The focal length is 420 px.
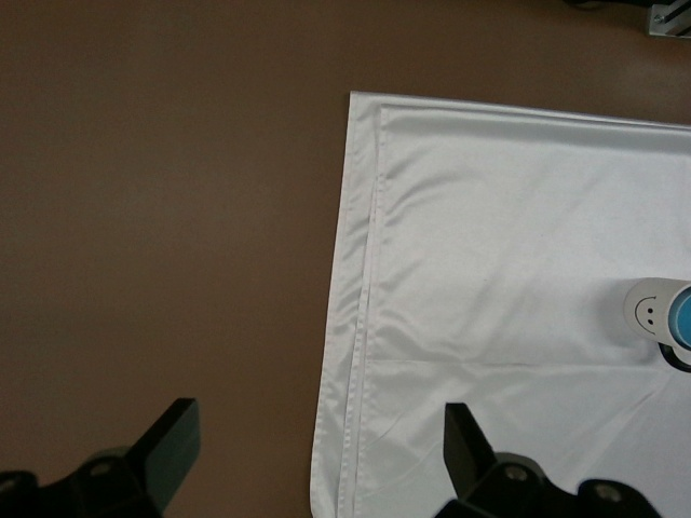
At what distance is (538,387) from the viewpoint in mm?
602

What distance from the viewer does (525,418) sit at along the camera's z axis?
1.982 feet

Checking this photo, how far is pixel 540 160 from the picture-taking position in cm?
58.5

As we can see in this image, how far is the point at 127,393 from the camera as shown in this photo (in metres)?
0.596

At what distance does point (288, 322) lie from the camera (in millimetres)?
594

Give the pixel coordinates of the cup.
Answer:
(682, 322)

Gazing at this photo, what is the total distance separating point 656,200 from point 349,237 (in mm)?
441

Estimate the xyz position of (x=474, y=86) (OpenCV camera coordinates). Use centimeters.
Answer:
(17.5, -24.6, 57.8)

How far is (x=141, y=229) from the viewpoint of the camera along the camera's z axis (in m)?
0.585

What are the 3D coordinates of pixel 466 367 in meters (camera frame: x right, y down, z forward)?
(0.169, 0.149, 0.600)

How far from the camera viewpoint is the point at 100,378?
59.4 centimetres

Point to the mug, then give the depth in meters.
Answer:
[652, 311], 0.537 meters

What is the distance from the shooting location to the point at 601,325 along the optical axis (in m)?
0.598

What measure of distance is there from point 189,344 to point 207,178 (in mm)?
236

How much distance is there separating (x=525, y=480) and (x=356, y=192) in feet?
1.670

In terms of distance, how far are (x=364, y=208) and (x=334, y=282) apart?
0.111m
